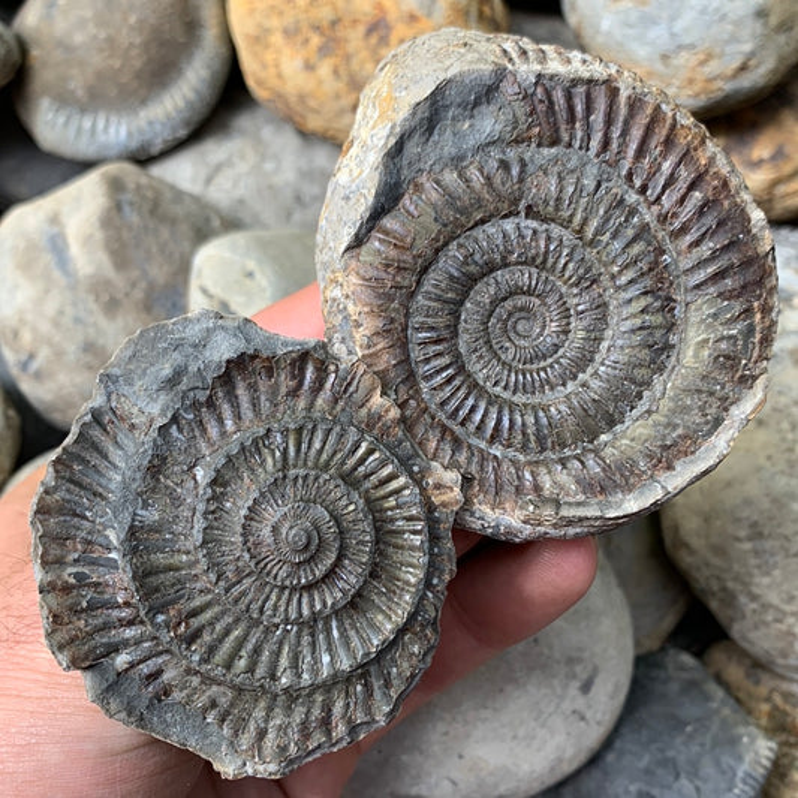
| nearer the camera, the ammonite whorl at column 547, row 279 or the smooth rounded rock at column 252, row 166 | ammonite whorl |
| width of the ammonite whorl at column 547, row 279 in scene (meters) | 0.089 |
| d(the round stone at column 250, row 270, the smooth rounded rock at column 252, row 166) (meters) | 0.059 |
| the round stone at column 250, row 270 z distance from camera (meters) | 0.283 |
